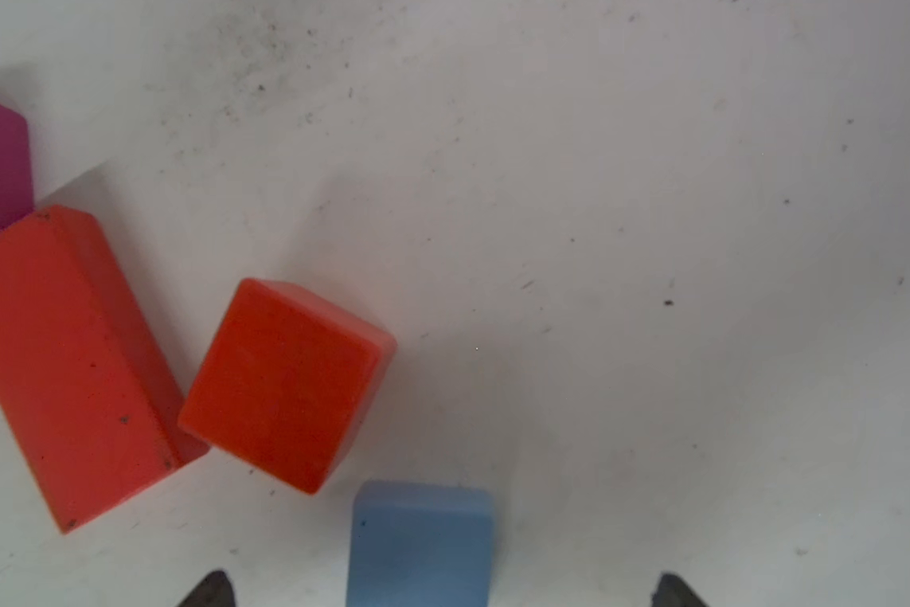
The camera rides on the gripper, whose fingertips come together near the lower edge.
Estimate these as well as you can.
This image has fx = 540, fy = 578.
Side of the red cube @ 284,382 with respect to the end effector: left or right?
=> Pretty sure it's left.
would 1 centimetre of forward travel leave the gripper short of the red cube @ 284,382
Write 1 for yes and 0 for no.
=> 1
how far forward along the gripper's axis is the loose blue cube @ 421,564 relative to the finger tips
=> It's 16 millimetres.
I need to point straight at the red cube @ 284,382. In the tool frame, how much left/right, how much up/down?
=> Go 33 millimetres left and 27 millimetres up.
